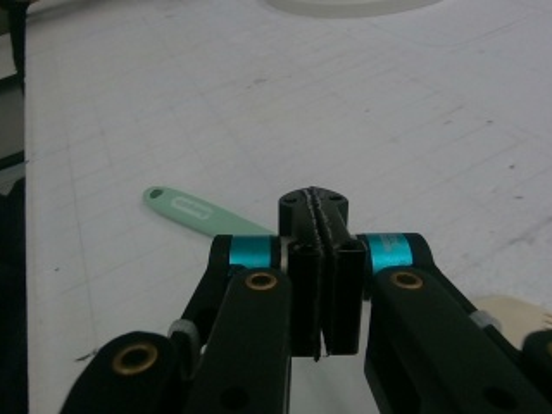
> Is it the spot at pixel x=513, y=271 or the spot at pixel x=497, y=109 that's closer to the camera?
the spot at pixel x=513, y=271
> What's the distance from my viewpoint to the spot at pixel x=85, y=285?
16.2 cm
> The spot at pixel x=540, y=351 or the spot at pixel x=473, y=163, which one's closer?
the spot at pixel x=540, y=351
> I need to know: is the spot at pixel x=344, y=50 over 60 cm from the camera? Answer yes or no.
no
